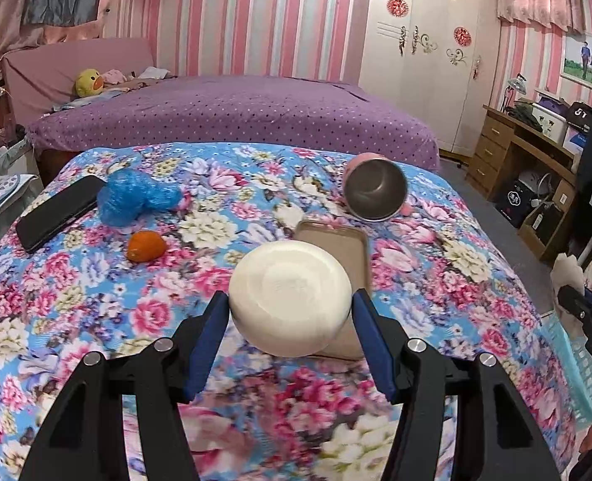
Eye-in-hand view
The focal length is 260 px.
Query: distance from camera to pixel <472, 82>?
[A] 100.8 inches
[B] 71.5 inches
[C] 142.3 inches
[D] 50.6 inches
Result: B
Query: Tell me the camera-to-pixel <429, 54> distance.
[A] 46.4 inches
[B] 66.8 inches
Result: B
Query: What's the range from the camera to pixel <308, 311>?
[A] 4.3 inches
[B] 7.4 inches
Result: A
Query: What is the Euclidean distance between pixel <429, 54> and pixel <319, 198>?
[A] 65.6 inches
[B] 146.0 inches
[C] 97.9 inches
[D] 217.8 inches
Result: C
